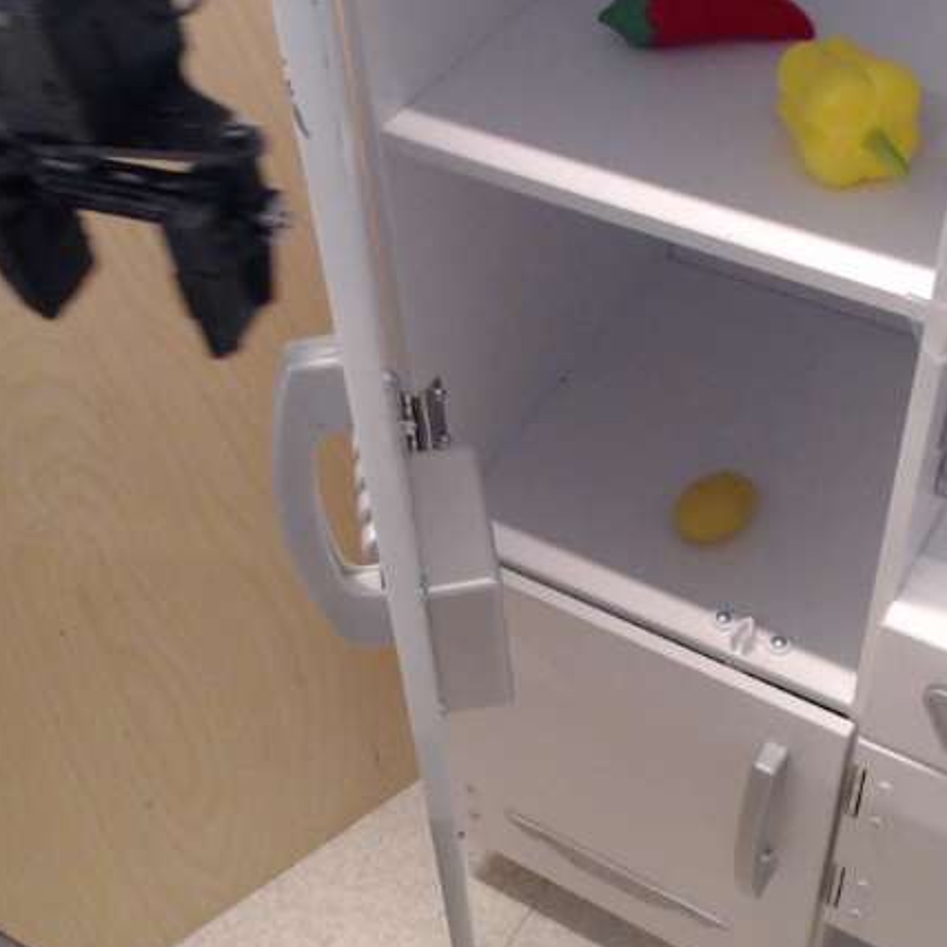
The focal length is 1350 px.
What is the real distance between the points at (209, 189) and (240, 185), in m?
0.008
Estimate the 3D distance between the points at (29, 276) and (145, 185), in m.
0.054
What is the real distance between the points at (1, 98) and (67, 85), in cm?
2.2
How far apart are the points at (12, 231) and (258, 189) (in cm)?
7.8
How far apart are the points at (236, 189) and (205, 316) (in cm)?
3.7
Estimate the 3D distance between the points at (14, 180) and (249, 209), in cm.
7.0
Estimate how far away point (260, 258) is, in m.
0.367
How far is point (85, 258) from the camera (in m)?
0.392
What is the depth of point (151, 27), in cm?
33.2
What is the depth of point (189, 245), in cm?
33.4
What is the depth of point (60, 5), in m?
0.299
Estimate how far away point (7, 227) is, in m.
0.358
